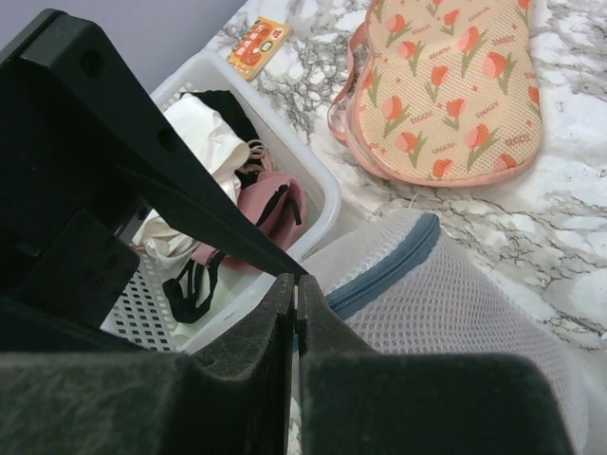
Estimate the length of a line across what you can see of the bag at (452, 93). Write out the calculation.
Real span ≈ 22.3 cm
Opposite edges: (340, 93), (538, 93)
Apparent span = 538 - 340 = 198 px
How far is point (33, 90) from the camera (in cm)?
11.8
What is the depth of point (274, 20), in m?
0.656
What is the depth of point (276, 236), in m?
0.391
